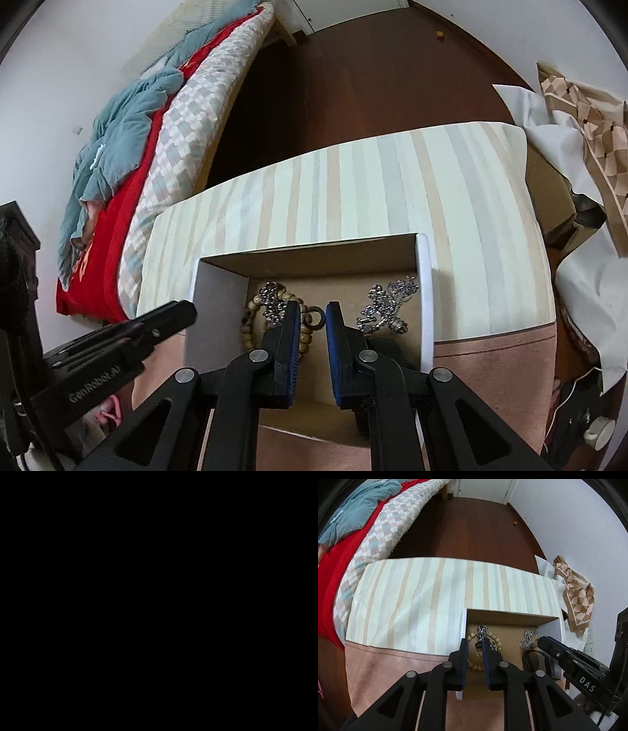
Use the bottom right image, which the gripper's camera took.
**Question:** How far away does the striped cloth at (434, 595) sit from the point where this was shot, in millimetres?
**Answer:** 220 mm

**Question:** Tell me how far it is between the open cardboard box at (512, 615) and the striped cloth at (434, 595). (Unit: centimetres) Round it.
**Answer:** 15 cm

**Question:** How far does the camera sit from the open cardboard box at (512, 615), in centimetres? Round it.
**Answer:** 17 cm

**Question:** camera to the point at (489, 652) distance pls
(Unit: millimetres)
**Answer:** 97 mm

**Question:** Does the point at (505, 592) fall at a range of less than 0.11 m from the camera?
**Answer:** no

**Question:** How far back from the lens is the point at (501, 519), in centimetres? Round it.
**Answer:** 116 cm

